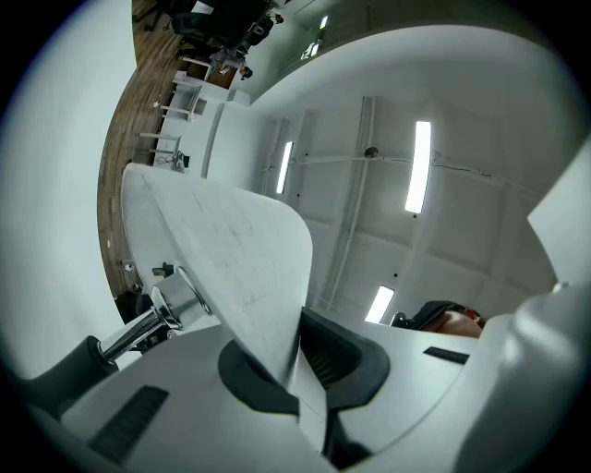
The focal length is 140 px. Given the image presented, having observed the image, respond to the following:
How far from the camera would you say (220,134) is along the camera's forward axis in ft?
9.317

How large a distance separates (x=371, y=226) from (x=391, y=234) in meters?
0.380

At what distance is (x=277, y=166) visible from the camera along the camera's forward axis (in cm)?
361.6

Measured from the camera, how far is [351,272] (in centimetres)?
259.4

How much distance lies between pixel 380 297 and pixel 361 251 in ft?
3.464

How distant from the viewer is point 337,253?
2.750 metres

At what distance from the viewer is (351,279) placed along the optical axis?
2.594 meters

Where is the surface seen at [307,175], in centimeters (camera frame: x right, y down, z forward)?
(26.4, -151.0, 323.4)

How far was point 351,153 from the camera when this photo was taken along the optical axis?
2426 mm

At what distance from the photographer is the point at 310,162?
2824 millimetres

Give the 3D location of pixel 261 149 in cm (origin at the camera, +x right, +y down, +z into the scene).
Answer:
(-105.2, -264.1, 368.4)

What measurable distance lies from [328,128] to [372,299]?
3823 millimetres

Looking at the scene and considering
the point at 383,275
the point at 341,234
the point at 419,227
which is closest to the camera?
the point at 419,227

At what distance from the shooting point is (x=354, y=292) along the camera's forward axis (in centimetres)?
254.4

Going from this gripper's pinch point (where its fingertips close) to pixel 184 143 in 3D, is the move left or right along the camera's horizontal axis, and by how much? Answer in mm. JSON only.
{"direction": "left", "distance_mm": 2693}

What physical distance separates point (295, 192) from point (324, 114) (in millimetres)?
2190

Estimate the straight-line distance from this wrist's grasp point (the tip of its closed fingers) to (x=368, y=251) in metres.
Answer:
2.616

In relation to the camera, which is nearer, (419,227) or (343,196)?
(419,227)

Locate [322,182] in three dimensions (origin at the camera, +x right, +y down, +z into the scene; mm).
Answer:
(568, -1230, 2951)

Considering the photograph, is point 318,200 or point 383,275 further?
point 318,200

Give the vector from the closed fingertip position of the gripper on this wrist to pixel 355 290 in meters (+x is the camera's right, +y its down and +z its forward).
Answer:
(1.128, 0.985, 2.420)

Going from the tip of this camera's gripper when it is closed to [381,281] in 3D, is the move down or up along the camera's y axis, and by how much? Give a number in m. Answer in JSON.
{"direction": "down", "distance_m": 0.723}

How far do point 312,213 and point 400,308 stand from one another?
259.1 centimetres

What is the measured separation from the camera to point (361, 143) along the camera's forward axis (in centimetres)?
223.2

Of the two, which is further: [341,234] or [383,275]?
[341,234]

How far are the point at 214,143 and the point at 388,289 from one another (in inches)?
182.53

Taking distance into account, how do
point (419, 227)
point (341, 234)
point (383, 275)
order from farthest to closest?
point (341, 234), point (383, 275), point (419, 227)
